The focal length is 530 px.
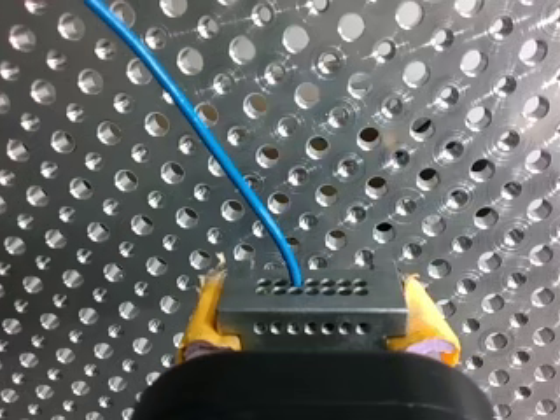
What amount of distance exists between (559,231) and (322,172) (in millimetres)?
97

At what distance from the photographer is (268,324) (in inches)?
4.46

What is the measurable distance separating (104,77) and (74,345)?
0.427 feet

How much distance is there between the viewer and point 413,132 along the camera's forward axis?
199 mm

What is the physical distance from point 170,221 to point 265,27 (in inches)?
3.46

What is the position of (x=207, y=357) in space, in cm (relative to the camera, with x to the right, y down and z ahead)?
(-1.1, 2.3, 8.3)

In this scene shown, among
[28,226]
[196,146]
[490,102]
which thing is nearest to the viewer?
[490,102]

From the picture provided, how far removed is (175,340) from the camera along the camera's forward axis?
24.9cm

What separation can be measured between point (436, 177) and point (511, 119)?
34mm

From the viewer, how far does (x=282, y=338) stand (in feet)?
0.375

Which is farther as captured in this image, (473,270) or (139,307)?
(139,307)

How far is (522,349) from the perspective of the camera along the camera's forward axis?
228 millimetres

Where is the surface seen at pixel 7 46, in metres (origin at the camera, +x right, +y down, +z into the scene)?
(-0.102, -0.061, 0.204)

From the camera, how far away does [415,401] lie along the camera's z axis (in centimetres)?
7.6

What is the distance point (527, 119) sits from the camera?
19.1 cm

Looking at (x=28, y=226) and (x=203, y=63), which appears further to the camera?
(x=28, y=226)

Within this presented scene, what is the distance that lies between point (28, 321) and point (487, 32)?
233mm

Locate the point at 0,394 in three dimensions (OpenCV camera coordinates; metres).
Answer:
(-0.143, 0.095, 0.275)

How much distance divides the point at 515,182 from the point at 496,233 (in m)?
0.022

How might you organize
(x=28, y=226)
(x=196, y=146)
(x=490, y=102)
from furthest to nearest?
(x=28, y=226)
(x=196, y=146)
(x=490, y=102)

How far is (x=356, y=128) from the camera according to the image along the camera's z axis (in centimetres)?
20.0

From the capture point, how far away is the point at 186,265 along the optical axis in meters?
0.232

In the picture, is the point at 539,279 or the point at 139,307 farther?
the point at 139,307
